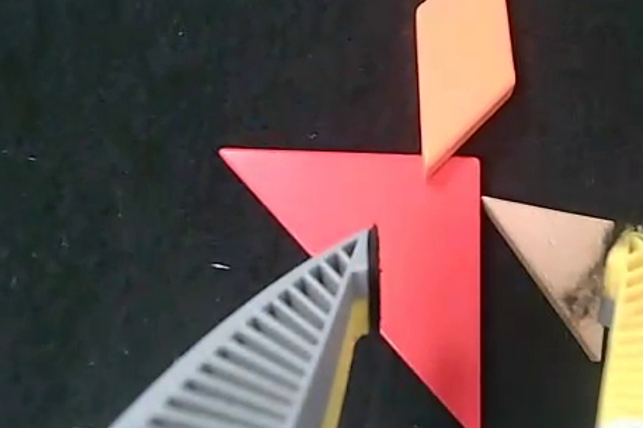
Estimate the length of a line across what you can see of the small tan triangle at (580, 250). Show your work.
Real size ≈ 2.5 cm
Edge pixels: (536, 282), (612, 228)
Size in pixels = sqrt((612 - 536)^2 + (282 - 228)^2) = 93 px
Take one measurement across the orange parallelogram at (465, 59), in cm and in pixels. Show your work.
Real size ≈ 2.6 cm
Edge pixels: (417, 62), (513, 57)
Size in pixels = sqrt((513 - 417)^2 + (62 - 57)^2) = 96 px
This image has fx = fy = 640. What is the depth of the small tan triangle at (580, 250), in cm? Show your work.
Distance from the camera = focal length * real size / size in pixels = 640 * 2.5 / 93 = 17.2 cm
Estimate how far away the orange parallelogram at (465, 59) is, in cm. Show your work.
Distance from the camera = focal length * real size / size in pixels = 640 * 2.6 / 96 = 17.3 cm
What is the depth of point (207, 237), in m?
0.167
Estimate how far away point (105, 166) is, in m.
0.173
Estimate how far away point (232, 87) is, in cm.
18.1
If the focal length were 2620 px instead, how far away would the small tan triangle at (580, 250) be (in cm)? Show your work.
Distance from the camera = focal length * real size / size in pixels = 2620 * 2.5 / 93 = 70.4 cm
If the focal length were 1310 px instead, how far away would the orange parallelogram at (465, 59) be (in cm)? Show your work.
Distance from the camera = focal length * real size / size in pixels = 1310 * 2.6 / 96 = 35.5 cm
